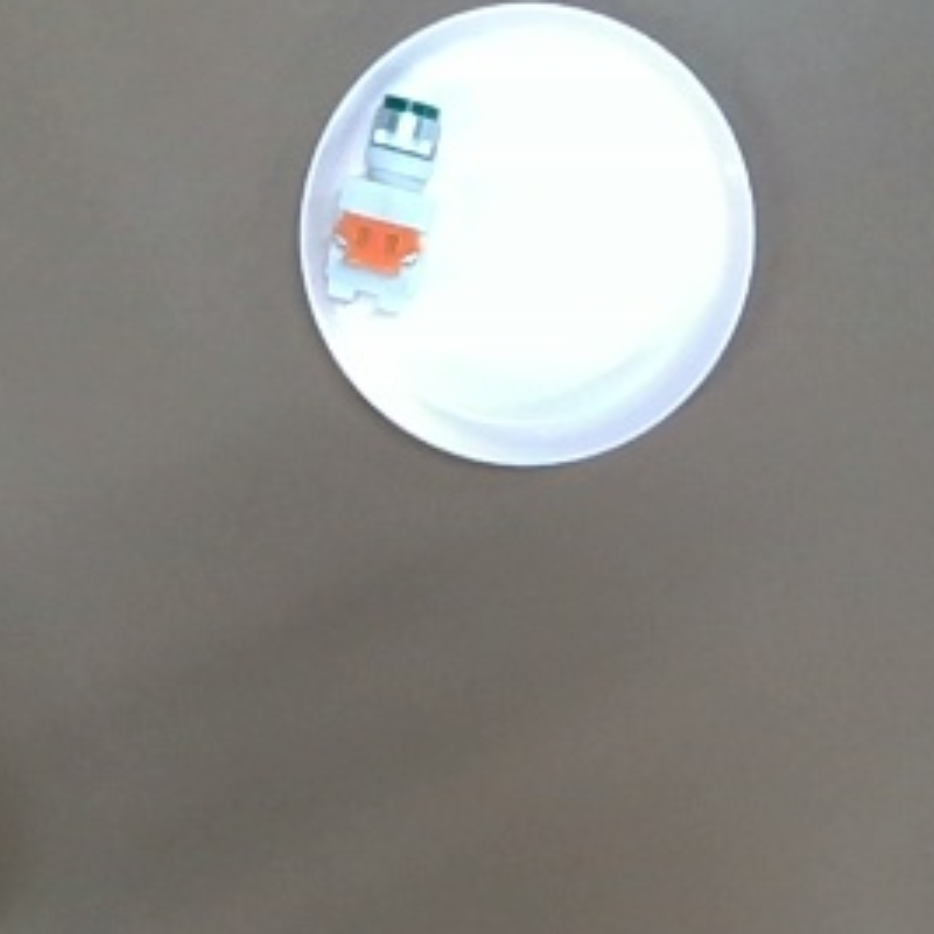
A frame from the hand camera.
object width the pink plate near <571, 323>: 185 millimeters
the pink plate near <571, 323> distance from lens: 567 millimeters
